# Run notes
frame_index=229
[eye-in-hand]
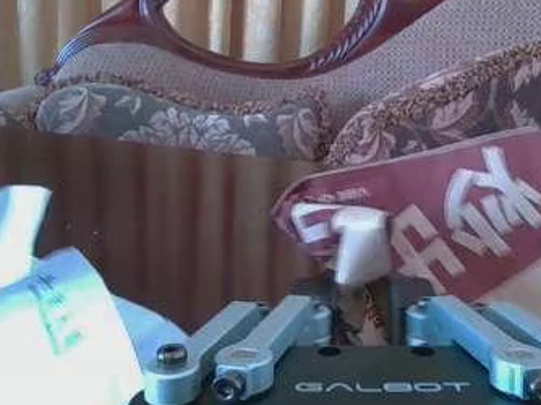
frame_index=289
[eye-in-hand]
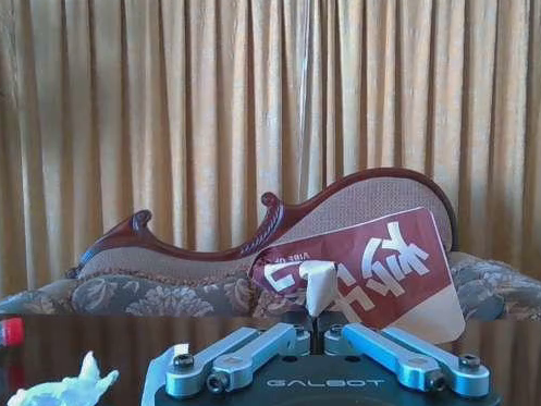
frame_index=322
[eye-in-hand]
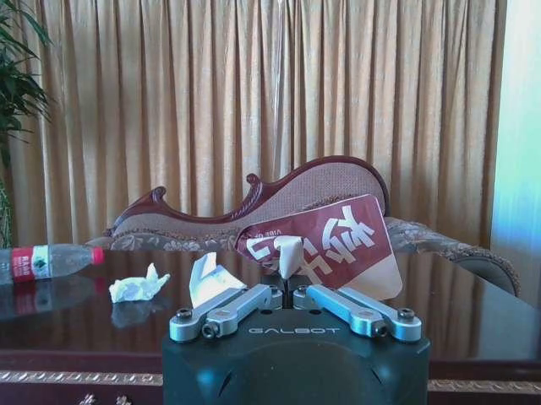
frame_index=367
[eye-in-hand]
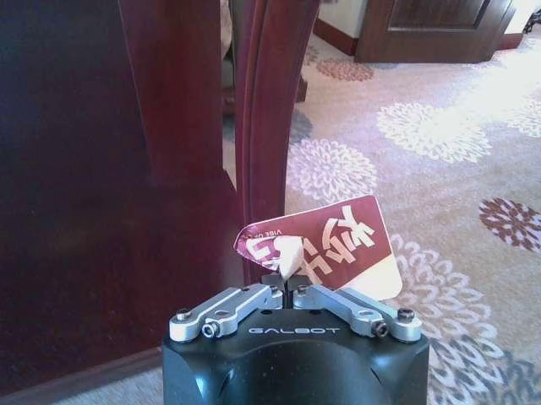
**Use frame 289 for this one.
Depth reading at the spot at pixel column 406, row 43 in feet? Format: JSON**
{"answer_ft": 7.6}

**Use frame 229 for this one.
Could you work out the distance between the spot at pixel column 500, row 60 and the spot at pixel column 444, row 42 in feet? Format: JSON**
{"answer_ft": 0.7}

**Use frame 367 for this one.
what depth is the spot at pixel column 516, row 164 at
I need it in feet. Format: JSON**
{"answer_ft": 3.8}

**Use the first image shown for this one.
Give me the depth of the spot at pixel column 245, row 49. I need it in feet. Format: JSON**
{"answer_ft": 7.2}

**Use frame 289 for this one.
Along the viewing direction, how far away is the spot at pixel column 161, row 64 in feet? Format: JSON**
{"answer_ft": 7.8}

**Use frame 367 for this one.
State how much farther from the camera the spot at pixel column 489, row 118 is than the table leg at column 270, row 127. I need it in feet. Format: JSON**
{"answer_ft": 3.2}

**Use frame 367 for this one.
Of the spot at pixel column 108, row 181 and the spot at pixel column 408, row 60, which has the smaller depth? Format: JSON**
{"answer": "spot at pixel column 108, row 181"}

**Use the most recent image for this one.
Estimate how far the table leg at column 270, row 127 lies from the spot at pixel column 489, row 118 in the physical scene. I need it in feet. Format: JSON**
{"answer_ft": 4.6}

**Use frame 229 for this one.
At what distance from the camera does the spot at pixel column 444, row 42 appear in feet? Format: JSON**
{"answer_ft": 4.9}

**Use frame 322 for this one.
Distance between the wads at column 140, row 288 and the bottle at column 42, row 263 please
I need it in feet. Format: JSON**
{"answer_ft": 0.7}

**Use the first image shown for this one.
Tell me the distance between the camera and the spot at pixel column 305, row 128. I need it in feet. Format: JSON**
{"answer_ft": 4.8}

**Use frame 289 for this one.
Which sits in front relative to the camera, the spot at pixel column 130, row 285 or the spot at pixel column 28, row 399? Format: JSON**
{"answer": "spot at pixel column 28, row 399"}

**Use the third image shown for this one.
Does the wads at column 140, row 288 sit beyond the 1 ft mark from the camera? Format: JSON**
{"answer": true}

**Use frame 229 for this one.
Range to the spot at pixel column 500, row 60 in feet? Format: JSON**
{"answer_ft": 4.3}

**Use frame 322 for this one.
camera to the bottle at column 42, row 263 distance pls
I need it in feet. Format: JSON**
{"answer_ft": 1.9}

